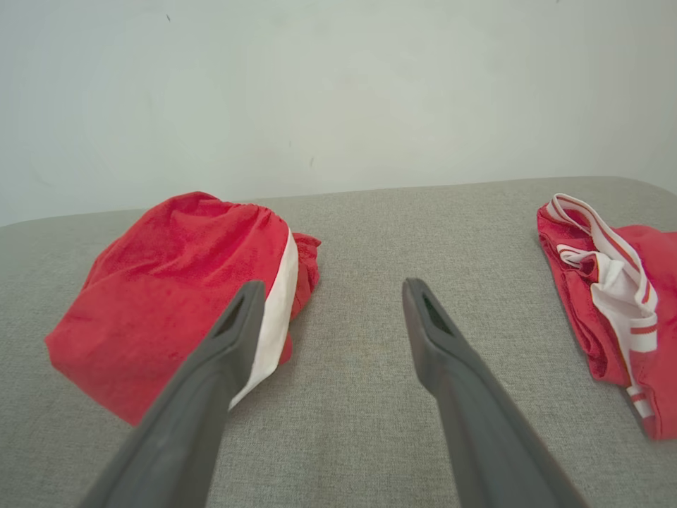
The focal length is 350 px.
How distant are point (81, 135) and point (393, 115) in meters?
0.574

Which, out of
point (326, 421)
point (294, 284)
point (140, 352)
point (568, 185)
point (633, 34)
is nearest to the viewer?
point (140, 352)

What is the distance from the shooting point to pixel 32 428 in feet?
0.698

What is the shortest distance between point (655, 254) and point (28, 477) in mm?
421

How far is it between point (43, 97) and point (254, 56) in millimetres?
408

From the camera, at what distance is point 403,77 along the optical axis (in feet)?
1.772

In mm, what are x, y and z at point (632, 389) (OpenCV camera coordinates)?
(158, 72, 171)

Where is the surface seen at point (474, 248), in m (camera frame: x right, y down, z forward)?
(0.121, -0.006, 0.304)

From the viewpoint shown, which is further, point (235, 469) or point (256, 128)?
point (256, 128)

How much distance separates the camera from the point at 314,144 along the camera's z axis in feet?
1.994

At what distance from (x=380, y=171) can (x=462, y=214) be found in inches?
11.08

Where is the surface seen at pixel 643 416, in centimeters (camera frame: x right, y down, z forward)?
(15.7, 8.3, 16.2)

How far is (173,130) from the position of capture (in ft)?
2.060

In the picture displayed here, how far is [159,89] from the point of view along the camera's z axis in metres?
0.596

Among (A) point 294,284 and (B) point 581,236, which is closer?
(A) point 294,284

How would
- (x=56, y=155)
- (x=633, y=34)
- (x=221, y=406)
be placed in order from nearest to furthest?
(x=221, y=406), (x=633, y=34), (x=56, y=155)

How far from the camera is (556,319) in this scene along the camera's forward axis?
22.6cm

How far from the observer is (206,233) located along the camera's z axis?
0.751 ft

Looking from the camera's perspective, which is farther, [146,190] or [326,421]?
[146,190]

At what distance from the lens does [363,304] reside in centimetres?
26.0

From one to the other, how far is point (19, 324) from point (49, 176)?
0.560m

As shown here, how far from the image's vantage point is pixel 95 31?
0.563m

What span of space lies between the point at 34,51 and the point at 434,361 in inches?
32.53
